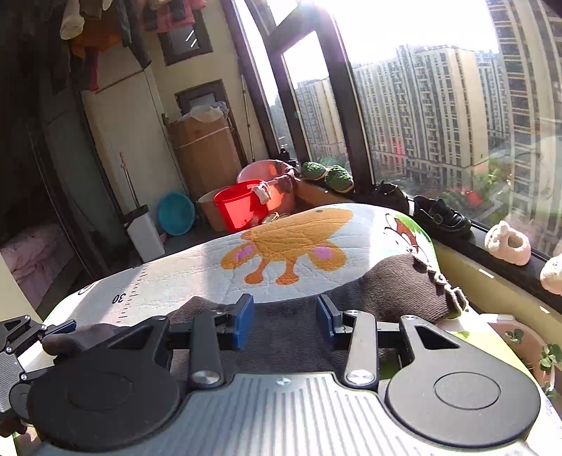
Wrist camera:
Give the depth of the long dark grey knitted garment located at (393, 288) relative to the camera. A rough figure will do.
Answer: 0.21 m.
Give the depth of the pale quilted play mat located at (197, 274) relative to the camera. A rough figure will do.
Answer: 0.39 m.
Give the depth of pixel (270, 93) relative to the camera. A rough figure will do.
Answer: 2.01 m.
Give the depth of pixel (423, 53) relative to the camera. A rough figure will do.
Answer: 0.64 m.
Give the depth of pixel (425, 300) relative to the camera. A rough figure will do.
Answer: 0.19 m.
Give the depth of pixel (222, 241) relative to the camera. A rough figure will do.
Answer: 0.45 m.
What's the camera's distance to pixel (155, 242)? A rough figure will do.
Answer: 1.83 m.
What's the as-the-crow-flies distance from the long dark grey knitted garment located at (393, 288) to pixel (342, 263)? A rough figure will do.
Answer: 0.11 m.
